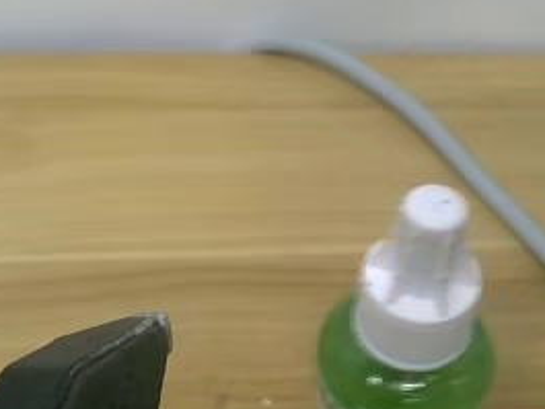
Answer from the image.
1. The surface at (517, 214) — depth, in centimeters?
24.8
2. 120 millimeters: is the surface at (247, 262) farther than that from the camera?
Yes
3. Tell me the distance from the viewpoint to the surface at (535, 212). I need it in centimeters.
25.6
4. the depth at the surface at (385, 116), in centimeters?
29.0
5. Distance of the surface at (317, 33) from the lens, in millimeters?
326
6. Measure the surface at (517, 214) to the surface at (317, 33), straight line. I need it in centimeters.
12.0
